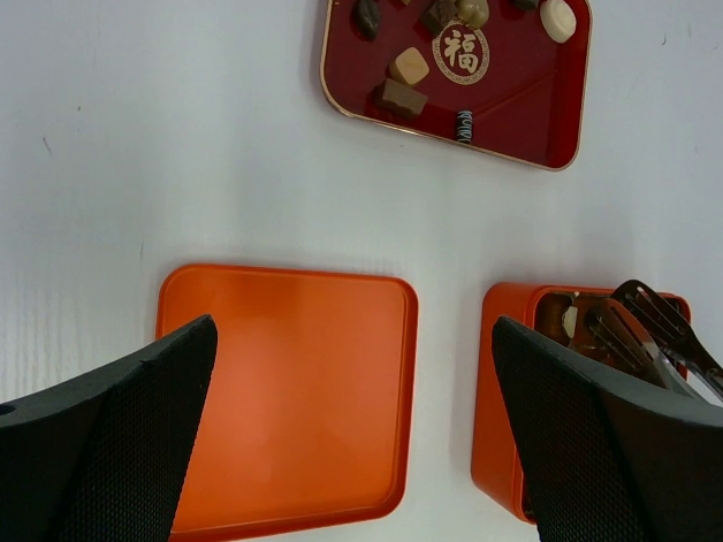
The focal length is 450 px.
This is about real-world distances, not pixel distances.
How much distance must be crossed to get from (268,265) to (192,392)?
193mm

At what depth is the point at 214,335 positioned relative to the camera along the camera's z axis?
0.151 m

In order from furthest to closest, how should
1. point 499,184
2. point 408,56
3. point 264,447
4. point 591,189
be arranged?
1. point 591,189
2. point 499,184
3. point 408,56
4. point 264,447

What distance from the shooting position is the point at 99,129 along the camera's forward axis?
277 mm

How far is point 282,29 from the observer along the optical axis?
1.042 feet

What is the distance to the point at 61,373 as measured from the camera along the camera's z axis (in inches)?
10.67

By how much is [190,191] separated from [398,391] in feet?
0.698

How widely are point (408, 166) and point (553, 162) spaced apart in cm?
14.3

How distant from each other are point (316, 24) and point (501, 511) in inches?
16.84

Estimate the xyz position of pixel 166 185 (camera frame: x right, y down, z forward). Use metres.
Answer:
(-0.126, -0.055, 0.292)

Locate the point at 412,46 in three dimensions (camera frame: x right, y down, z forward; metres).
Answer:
(0.040, -0.176, 0.353)

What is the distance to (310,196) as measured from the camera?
32.8 cm

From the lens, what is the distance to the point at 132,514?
9.4 cm

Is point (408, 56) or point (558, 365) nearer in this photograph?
point (558, 365)

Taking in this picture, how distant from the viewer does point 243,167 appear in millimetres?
309

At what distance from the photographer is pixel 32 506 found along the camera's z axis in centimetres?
6.6

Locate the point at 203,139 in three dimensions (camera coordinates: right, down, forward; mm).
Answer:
(-105, -87, 300)

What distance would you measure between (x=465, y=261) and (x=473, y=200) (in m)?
0.052

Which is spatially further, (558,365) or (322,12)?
(322,12)

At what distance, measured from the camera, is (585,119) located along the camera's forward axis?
424 mm

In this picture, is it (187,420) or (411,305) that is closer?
(187,420)

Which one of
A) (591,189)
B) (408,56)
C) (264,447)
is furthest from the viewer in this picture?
(591,189)

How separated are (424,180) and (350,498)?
254 millimetres
